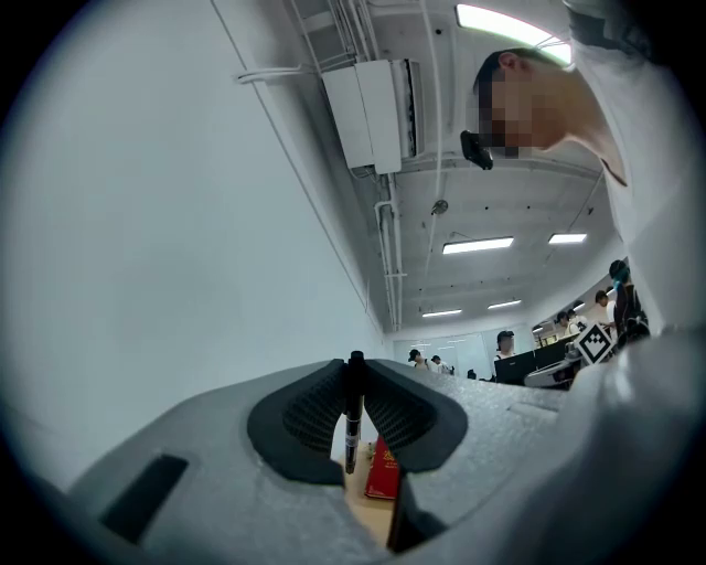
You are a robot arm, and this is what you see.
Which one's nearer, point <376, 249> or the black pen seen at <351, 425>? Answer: The black pen seen at <351, 425> is closest.
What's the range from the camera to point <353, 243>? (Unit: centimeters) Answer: Depth: 229.5 centimeters.
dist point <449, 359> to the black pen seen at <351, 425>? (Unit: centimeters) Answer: Just about 602.5 centimeters.
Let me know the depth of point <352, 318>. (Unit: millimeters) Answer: That's 1716 millimeters.
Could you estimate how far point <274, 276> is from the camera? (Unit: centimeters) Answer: Roughly 61.6 centimeters from the viewpoint.
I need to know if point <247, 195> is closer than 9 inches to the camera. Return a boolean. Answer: false
